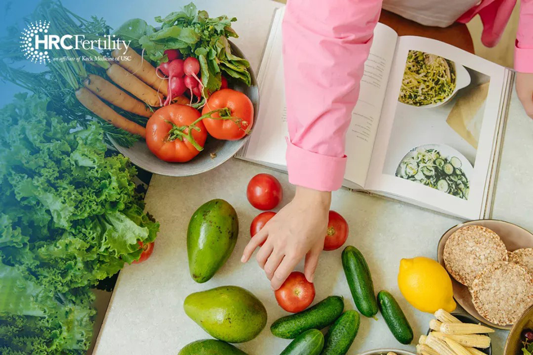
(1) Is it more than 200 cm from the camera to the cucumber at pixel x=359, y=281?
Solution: No
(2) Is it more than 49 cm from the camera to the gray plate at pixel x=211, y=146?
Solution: Yes
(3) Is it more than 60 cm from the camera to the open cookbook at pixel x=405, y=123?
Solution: Yes
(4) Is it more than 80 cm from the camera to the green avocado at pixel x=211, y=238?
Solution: Yes
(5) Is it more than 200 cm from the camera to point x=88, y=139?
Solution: No
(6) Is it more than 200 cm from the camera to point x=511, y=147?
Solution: No
